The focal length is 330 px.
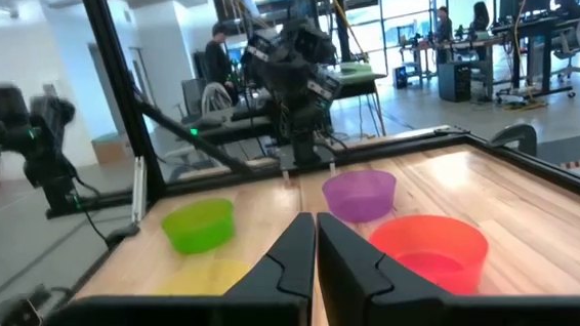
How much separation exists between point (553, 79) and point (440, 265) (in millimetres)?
5537

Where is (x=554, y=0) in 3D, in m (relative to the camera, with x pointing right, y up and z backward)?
(3.168, 1.939, -3.996)

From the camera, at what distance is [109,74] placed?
687 millimetres

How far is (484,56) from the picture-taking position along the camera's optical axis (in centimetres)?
451.1

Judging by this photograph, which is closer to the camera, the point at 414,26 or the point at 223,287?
the point at 223,287

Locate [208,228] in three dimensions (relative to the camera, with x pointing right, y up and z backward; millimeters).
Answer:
(-124, -99, -501)

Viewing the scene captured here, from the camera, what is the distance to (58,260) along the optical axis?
2103 millimetres

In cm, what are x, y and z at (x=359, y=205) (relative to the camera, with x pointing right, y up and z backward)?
(10.4, -6.4, -49.9)

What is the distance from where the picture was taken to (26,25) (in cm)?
440.7

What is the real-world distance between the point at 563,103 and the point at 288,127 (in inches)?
180.10

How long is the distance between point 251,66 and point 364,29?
4.67 m

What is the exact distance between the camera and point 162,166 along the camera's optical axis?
0.80m

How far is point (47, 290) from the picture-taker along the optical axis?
0.42m

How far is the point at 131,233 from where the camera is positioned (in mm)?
613

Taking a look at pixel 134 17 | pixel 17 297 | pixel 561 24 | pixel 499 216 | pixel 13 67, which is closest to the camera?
pixel 17 297

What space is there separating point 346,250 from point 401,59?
5462 millimetres

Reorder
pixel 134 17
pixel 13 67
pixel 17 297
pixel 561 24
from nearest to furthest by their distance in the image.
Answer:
pixel 17 297 < pixel 561 24 < pixel 13 67 < pixel 134 17

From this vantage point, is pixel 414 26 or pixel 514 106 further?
pixel 414 26

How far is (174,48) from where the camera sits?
5.12 metres

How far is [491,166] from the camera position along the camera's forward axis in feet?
2.04

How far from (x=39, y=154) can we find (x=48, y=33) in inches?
199.14

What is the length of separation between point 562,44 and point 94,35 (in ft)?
17.11

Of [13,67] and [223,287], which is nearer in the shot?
[223,287]
